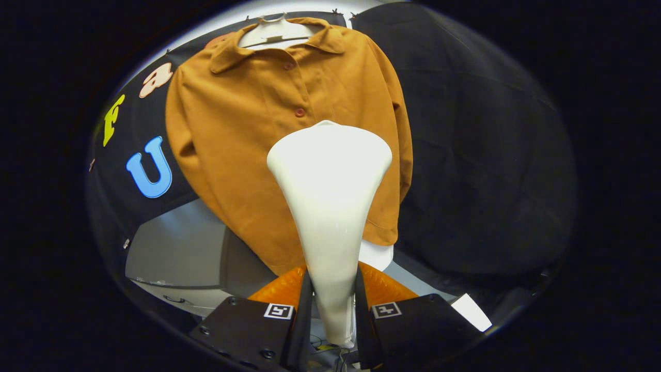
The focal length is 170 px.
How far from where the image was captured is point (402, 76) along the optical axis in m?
0.53

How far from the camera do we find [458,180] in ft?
1.66

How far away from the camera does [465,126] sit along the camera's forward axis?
1.364ft

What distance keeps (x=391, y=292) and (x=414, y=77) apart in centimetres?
80.1

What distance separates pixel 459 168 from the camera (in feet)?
1.61

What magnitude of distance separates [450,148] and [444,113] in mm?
157

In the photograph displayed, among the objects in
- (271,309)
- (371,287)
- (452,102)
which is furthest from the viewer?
(452,102)

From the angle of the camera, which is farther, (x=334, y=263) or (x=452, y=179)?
(x=452, y=179)

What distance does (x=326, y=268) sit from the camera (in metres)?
0.11

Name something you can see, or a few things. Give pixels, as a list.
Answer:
- brown button-up shirt (247, 144)
- white garment steamer (331, 206)
- white hanger (273, 31)
- grey tabletop (175, 253)

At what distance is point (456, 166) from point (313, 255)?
63.2cm

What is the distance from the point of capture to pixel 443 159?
537 millimetres

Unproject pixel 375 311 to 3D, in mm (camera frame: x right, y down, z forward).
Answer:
(20, 66, 61)

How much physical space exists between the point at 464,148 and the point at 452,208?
27.3 centimetres

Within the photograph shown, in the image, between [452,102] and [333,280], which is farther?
[452,102]

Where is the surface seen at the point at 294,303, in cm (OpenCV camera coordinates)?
(-2.3, 7.4, 7.7)

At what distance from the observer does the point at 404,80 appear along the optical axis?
1.736ft

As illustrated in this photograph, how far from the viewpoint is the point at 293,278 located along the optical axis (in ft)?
0.36
